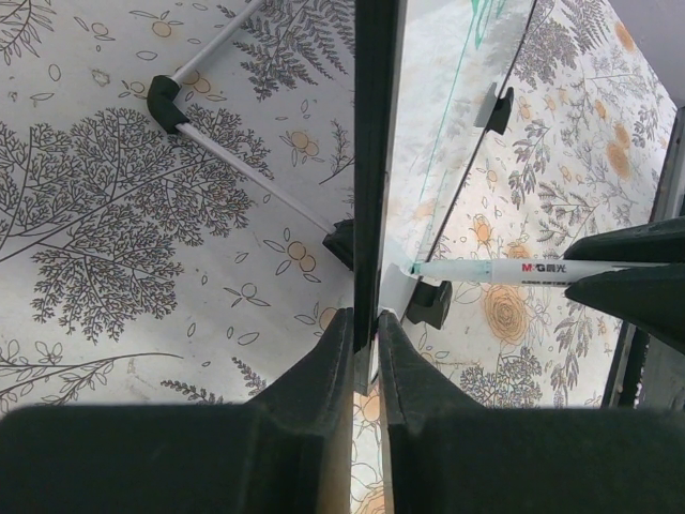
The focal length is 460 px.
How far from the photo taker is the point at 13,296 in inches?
6.35

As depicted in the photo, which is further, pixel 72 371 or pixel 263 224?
pixel 263 224

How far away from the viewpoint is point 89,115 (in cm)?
19.1

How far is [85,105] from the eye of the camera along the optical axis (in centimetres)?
19.1

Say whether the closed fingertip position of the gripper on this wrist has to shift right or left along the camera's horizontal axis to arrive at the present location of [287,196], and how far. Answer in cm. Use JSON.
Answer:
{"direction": "left", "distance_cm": 3.5}

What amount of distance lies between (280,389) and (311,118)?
0.631 feet

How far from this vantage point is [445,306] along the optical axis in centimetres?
22.7

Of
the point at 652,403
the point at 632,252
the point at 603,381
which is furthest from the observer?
the point at 652,403

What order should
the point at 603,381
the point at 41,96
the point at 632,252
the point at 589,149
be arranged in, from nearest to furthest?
the point at 632,252
the point at 41,96
the point at 603,381
the point at 589,149

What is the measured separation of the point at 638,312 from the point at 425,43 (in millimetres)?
121

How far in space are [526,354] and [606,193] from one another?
0.690 ft

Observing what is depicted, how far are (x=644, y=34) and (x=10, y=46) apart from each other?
703mm

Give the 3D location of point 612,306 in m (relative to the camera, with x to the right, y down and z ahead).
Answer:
(0.095, 0.017, 0.154)

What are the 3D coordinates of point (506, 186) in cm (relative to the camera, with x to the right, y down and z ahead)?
(11.9, -5.0, 32.4)

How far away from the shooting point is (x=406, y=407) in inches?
2.90

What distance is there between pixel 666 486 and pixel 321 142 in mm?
235

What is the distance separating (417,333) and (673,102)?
0.631 metres

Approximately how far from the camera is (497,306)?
11.14 inches

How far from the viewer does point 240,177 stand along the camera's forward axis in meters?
0.218

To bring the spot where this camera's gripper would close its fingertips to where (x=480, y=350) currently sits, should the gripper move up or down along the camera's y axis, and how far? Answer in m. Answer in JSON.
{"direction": "down", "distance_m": 0.035}

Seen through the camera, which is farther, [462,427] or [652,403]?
[652,403]

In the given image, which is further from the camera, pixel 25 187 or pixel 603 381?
pixel 603 381

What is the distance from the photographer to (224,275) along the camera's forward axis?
20.0cm

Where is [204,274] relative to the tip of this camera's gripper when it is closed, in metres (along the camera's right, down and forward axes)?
(-0.066, -0.013, 0.047)

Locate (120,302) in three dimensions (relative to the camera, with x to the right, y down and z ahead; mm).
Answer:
(-83, 17, 177)

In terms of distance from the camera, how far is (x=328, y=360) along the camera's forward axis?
0.100 m

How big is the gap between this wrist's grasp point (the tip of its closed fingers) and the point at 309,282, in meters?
0.076
